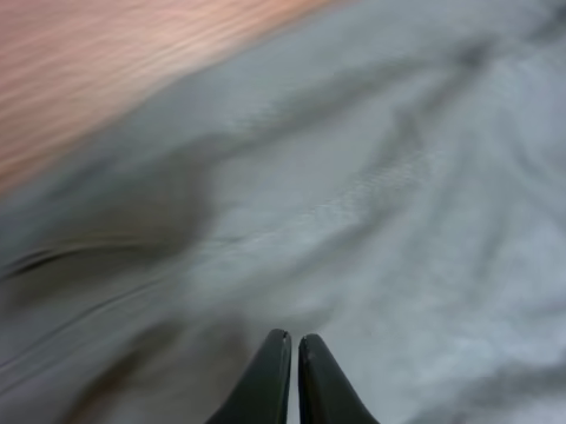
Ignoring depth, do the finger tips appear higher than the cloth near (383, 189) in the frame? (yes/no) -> no
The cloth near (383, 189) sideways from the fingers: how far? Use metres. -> 0.04 metres right
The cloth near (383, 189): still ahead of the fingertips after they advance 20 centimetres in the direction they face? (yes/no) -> no
